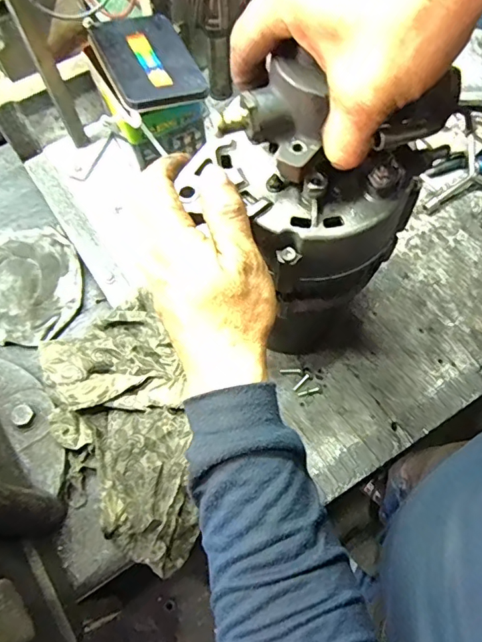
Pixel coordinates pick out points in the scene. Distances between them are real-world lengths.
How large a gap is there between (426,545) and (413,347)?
276mm

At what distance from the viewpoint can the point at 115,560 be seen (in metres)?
0.474

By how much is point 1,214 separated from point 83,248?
15.3 cm

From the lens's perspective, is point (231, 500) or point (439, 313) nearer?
point (231, 500)

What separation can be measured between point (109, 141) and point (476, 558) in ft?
2.038

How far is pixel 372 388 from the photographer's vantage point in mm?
518

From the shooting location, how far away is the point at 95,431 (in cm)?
49.0

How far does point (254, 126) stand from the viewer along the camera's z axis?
0.270 m

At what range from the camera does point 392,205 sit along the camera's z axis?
30.5 cm

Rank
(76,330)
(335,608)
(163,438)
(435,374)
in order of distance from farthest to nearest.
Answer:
(76,330) → (435,374) → (163,438) → (335,608)

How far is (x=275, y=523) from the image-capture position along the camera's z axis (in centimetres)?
26.4

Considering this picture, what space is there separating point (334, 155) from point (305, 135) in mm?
30

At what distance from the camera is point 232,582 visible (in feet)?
0.857

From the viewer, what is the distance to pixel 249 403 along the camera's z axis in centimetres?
28.2

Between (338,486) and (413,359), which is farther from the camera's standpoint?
(413,359)

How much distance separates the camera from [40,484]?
47.6 cm

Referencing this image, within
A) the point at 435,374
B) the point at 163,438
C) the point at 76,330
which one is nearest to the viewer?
the point at 163,438

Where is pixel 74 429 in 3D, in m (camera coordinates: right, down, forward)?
(-0.174, 0.116, 0.493)

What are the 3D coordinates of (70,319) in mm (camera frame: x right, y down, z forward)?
(-209, 1, 595)

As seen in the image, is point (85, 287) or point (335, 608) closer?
point (335, 608)

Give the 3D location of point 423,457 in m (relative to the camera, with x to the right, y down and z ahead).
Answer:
(0.311, 0.235, 0.779)

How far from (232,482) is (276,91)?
21.8 cm

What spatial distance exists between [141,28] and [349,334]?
0.412 m
